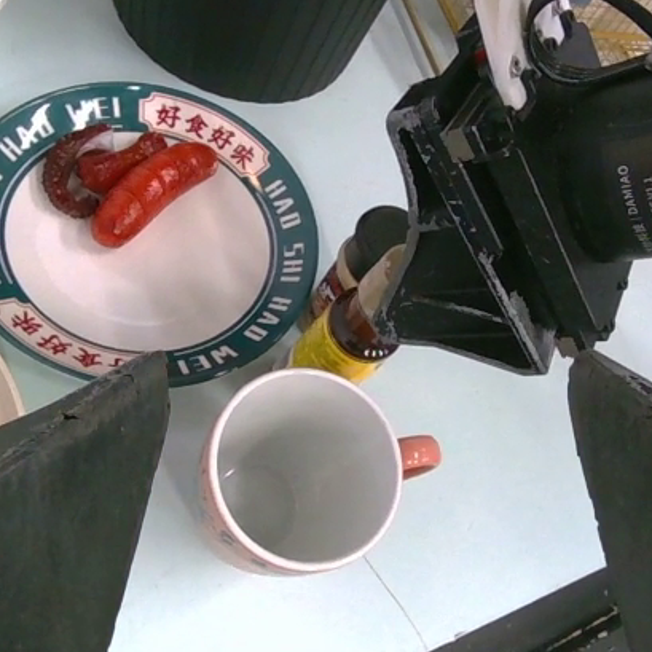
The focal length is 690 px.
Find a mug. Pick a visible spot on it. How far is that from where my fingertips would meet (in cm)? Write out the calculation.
Where the fingertips would meet: at (367, 366), depth ≈ 14.9 cm
Mug: at (308, 479), depth ≈ 34.5 cm
Ahead = object depth - fingertip depth = 34.5 - 14.9 = 19.6 cm
Right of the fingertips ≈ -3.2 cm
Down from the fingertips ≈ 8.2 cm
Distance = √(ahead² + right² + down²) = √(19.6² + (-3.2)² + 8.2²) = 21.5 cm
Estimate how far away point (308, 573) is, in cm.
25.6
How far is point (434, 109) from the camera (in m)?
0.18
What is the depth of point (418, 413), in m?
0.42
